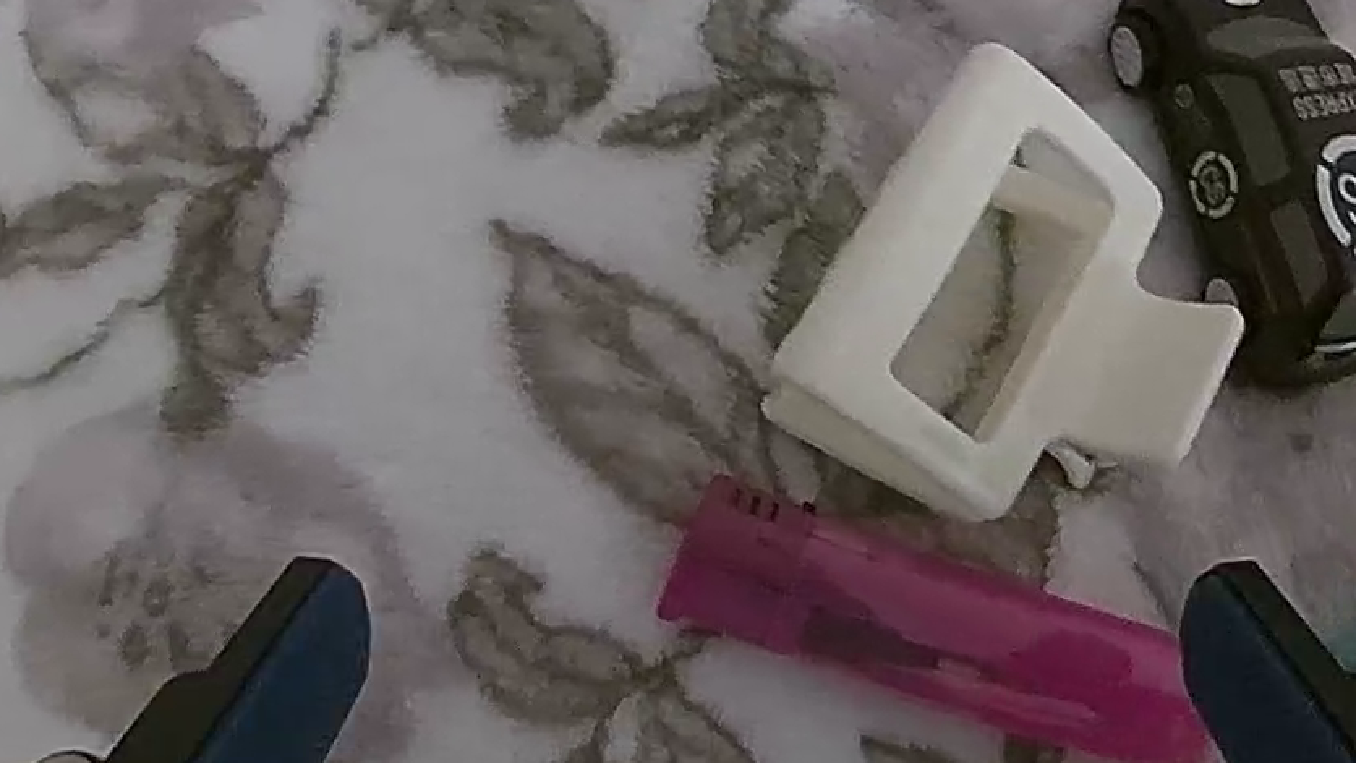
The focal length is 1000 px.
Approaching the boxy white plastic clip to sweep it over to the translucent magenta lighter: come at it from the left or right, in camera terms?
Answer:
Right
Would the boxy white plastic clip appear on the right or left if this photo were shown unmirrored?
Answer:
Right
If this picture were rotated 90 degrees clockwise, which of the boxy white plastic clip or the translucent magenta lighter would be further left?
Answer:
The translucent magenta lighter
